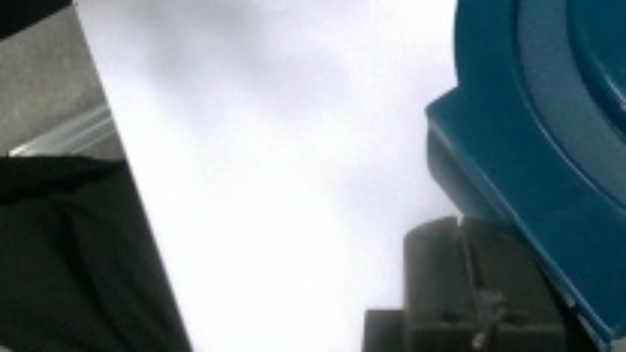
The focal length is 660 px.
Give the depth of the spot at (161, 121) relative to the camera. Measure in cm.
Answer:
24.2 centimetres
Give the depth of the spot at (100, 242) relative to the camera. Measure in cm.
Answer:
28.9 centimetres
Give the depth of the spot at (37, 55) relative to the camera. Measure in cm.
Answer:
151.7 centimetres
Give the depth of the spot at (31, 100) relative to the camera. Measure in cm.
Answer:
143.0 centimetres
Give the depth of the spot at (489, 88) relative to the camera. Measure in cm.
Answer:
10.3 centimetres
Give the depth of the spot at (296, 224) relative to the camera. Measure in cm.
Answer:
19.2 centimetres
